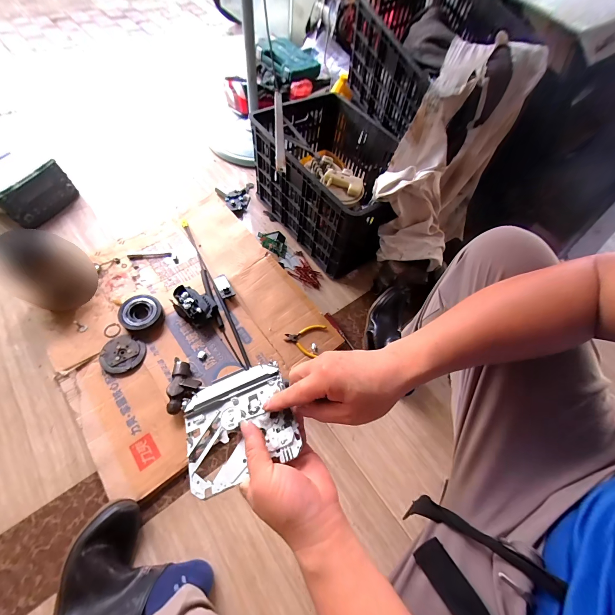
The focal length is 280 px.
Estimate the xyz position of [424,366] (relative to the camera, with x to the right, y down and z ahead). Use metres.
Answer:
(0.113, 0.057, 0.271)

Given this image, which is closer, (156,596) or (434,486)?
(156,596)

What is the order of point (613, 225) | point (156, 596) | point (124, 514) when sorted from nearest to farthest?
point (156, 596)
point (124, 514)
point (613, 225)

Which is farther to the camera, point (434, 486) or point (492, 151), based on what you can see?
point (492, 151)

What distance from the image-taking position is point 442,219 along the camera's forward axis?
102.1cm

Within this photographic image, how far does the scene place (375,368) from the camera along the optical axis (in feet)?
0.899

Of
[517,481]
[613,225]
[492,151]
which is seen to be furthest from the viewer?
[613,225]

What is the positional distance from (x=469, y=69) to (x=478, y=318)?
2.868ft

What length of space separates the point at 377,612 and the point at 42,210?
4.055 ft

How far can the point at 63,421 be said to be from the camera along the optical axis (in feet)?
2.106

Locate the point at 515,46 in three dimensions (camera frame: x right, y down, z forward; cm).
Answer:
(57.1, -71.8, 76.6)

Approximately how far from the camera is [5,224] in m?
0.879

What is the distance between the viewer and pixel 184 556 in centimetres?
55.4

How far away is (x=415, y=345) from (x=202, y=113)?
1376mm

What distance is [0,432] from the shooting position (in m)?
0.630

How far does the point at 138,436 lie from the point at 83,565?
216 mm

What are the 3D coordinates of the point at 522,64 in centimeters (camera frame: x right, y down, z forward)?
(59.7, -67.3, 77.2)

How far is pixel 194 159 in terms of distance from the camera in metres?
1.105

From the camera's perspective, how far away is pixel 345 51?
125.8 centimetres

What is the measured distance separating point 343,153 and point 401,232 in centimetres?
57.0

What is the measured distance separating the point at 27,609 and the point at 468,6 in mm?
2191

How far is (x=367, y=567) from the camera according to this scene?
0.794 ft

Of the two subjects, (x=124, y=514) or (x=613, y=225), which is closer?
(x=124, y=514)
